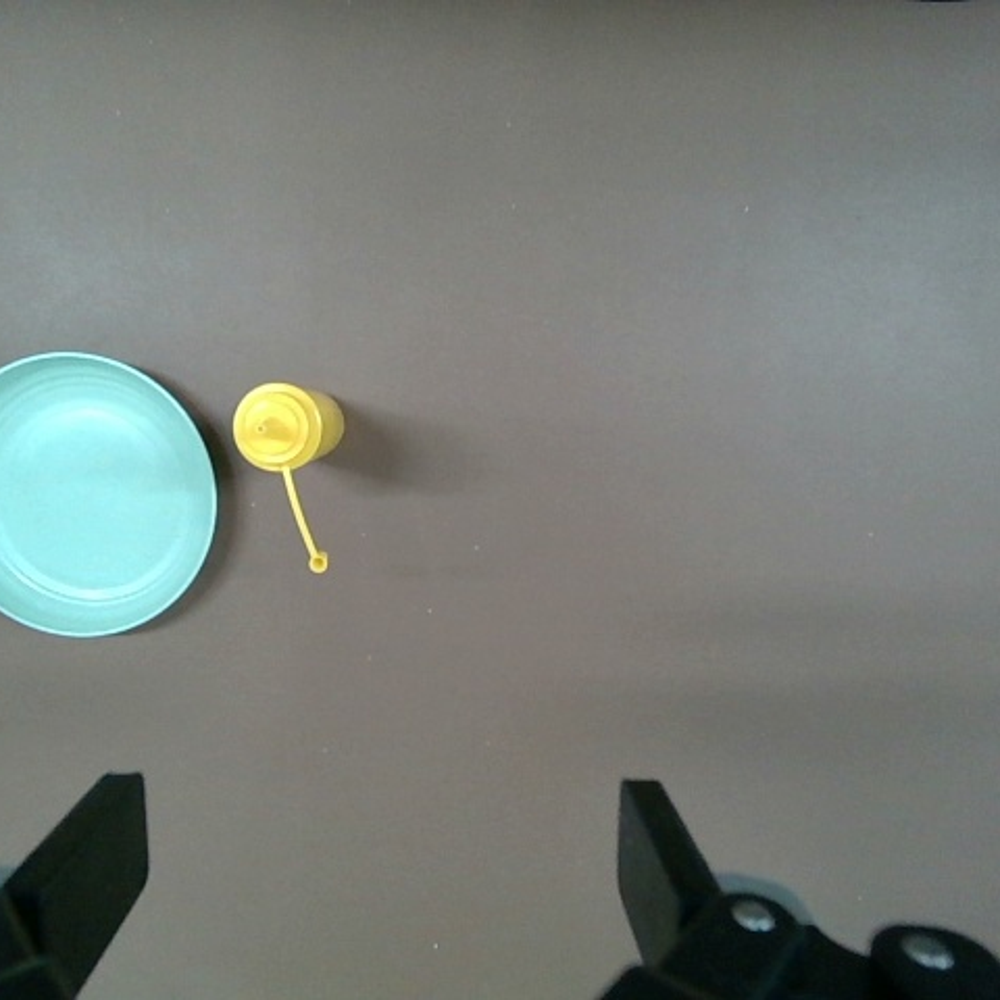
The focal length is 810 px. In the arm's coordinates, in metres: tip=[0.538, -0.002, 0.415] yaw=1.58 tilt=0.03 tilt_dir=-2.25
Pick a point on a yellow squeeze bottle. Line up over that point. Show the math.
Yellow squeeze bottle: pixel (286, 426)
Where the gripper would land: (436, 531)
Error right in the image: about -0.074 m
Error up in the image: about 0.076 m
Image right, in the arm's axes = (cos(yaw), sin(yaw)) = (cos(1.58), sin(1.58)) = (-0.009, 1.000)
Image up, in the arm's axes = (-sin(yaw), cos(yaw)) = (-1.000, -0.009)
Move = error right * image right + error up * image up = -0.074 * (-0.009, 1.000) + 0.076 * (-1.000, -0.009) = (-0.075, -0.075) m
New position = tip + move = (0.538, -0.002) + (-0.075, -0.075) = (0.463, -0.077) m
Length of the move = sqrt((-0.075)^2 + (-0.075)^2) = 0.106 m
Lined up before moving (within 0.02 m)? 0.106 >= 0.02, so no
